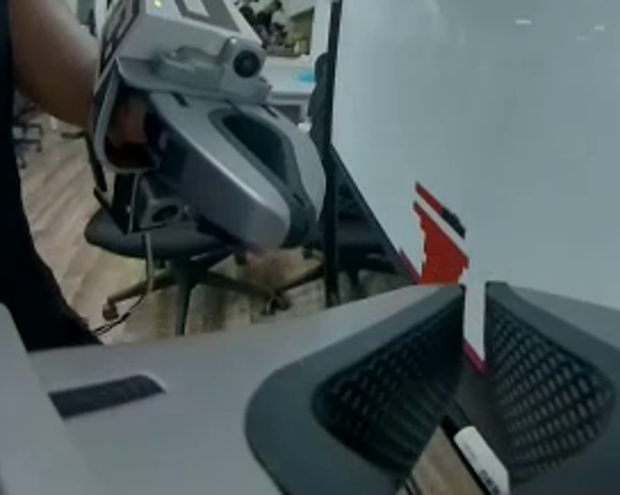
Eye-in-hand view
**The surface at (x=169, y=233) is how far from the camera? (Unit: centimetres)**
154.7cm

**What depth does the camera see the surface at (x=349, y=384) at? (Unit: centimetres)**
8.2cm

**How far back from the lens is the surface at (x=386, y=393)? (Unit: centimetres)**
9.2cm

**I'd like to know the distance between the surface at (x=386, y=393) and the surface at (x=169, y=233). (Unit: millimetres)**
1571mm

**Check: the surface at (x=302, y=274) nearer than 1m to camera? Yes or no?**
no

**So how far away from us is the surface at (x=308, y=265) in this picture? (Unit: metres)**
2.558m

